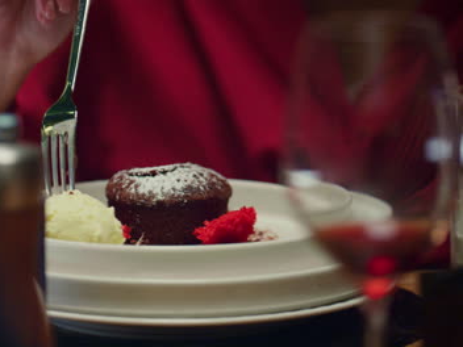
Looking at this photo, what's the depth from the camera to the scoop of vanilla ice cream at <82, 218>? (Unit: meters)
0.683 meters or so.
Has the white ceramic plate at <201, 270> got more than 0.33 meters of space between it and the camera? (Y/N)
Y
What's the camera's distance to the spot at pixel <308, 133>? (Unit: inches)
18.7 inches from the camera.
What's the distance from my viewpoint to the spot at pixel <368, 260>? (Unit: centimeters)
I'd estimate 47.7 centimeters.
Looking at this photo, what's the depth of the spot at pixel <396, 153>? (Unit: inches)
Close to 18.9 inches.
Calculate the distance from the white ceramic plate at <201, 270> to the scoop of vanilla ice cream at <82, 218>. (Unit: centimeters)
12.2 centimeters
